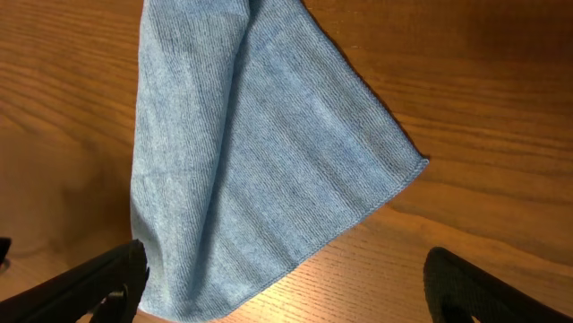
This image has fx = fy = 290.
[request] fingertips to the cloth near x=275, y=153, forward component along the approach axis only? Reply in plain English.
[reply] The remaining forward travel before the fingers are even with the cloth near x=275, y=153 is 0.140 metres.
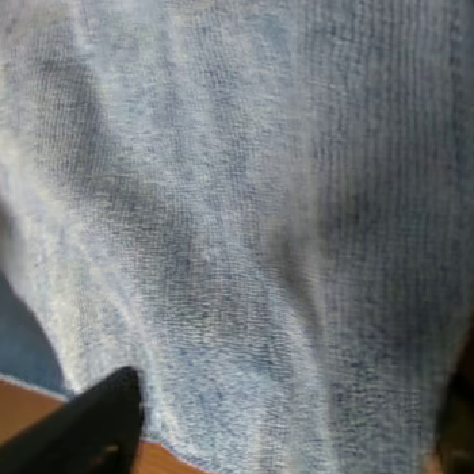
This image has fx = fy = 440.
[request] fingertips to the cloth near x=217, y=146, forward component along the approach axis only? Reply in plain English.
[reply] The remaining forward travel before the fingers are even with the cloth near x=217, y=146 is 0.052 metres.
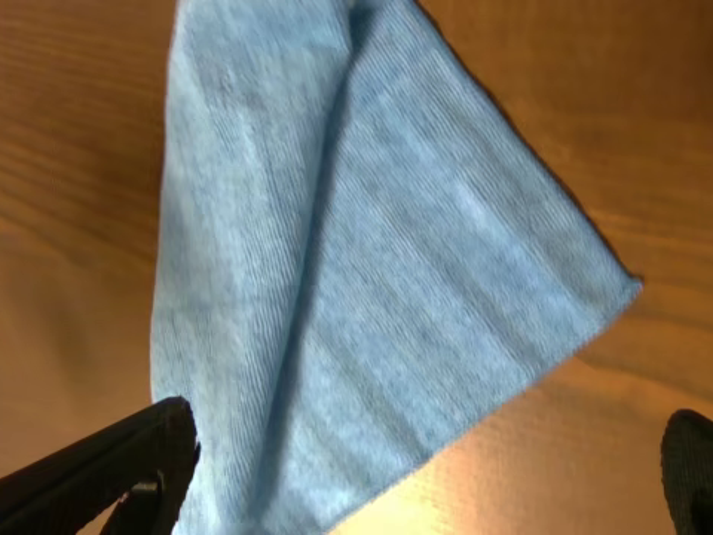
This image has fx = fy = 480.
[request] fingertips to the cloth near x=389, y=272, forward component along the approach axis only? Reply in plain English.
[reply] The remaining forward travel before the fingers are even with the cloth near x=389, y=272 is 0.138 metres.
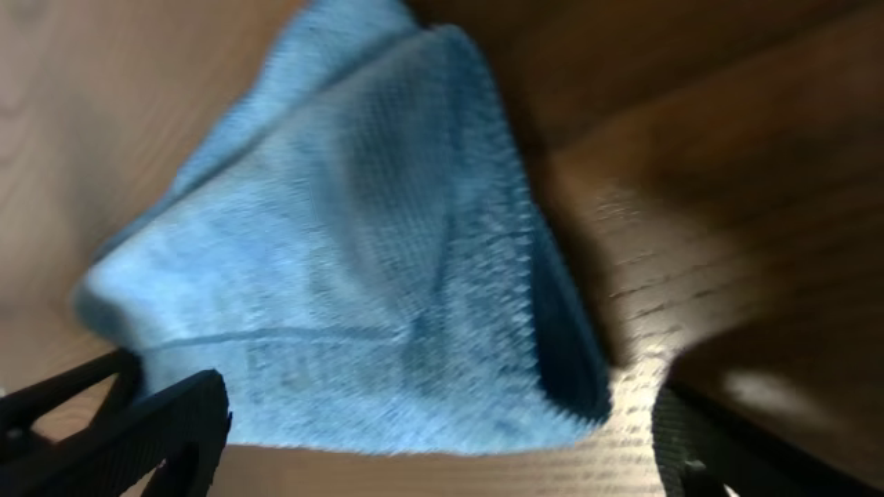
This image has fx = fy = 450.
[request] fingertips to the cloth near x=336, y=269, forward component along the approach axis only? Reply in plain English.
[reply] The remaining forward travel before the fingers are even with the cloth near x=336, y=269 is 0.039 metres.
